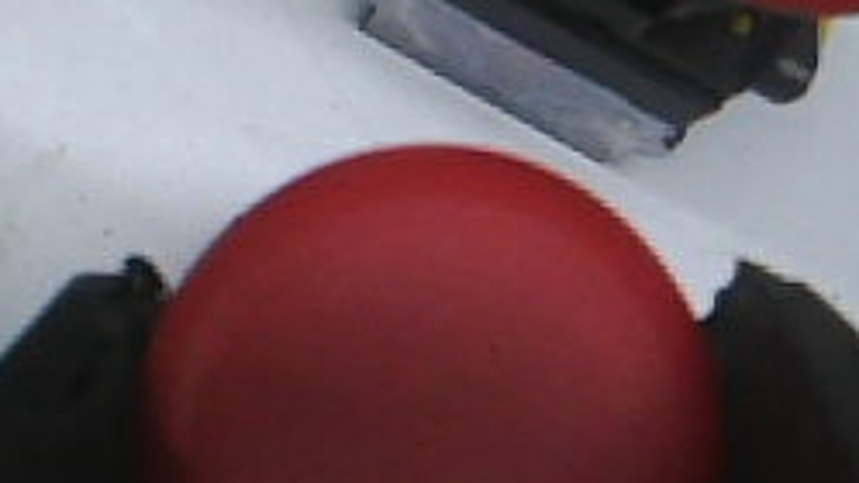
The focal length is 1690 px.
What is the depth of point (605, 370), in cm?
10.9
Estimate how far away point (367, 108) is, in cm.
18.8
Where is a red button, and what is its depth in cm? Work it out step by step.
Pixel: (429, 384)
Edges: (146, 462), (719, 462)
Span in the image = 719 - 146 = 573 px
True span ≈ 3.7 cm
Distance = focal length · true span / span in the image = 1690 · 3.7 / 573 = 10.9 cm
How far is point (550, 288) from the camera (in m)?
0.110
